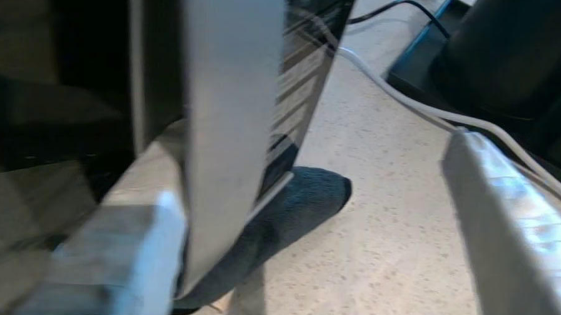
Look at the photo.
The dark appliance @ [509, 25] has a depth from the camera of 36.0 centimeters.
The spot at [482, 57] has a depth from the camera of 38.8 centimeters.
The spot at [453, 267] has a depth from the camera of 30.1 centimeters.
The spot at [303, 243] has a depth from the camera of 29.1 centimeters.
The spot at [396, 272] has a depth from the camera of 29.0 centimeters.
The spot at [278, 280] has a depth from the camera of 27.1 centimeters.
